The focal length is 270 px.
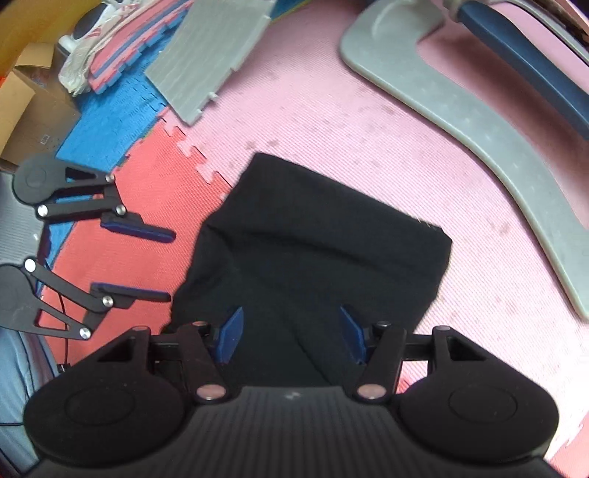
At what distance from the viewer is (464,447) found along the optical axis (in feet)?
0.113

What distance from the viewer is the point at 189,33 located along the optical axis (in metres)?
0.366

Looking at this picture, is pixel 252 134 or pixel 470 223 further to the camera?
pixel 252 134

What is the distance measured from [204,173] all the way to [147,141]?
0.172 metres

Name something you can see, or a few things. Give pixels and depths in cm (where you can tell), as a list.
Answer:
- cardboard box (29, 110)
- garment (324, 239)
- grey panel (213, 54): 34.3 cm

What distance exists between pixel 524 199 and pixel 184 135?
0.519 metres

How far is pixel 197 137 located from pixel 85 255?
0.318 m

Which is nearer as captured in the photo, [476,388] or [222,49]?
[476,388]

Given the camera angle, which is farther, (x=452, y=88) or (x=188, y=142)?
(x=188, y=142)

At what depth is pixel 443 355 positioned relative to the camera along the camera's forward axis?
70 millimetres

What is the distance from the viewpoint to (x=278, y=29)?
40.0 cm

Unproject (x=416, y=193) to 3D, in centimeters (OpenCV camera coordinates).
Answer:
(14.5, -7.2, 30.6)

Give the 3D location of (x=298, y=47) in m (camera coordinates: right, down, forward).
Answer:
(0.003, -0.360, 0.383)

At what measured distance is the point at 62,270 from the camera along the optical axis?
0.439 meters

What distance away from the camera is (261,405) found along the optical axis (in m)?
0.052

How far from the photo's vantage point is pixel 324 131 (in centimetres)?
34.6

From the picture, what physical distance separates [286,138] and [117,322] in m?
0.394

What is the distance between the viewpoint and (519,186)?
10.33 inches
